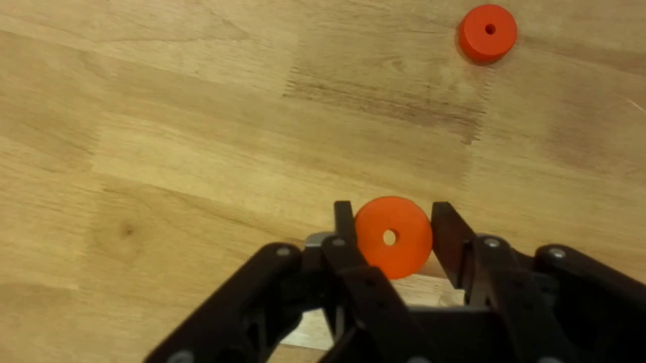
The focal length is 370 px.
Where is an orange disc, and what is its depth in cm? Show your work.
Location: (391, 213)
Edges: (389, 196), (400, 278)
Span in the image = √((400 − 389)² + (278 − 196)²) = 83 px
Physical span ≈ 3.6 cm
Depth = focal length × physical span ÷ span in the image = 370 × 3.6 ÷ 83 = 16.0 cm
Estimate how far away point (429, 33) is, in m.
0.25
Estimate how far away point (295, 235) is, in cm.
24.1
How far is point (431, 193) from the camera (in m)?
0.25
